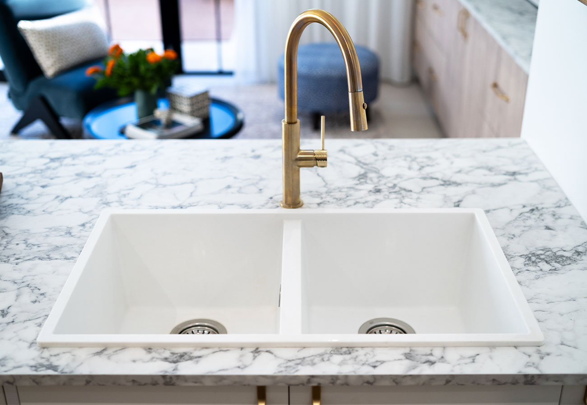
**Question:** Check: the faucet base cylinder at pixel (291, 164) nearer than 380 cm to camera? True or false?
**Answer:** true

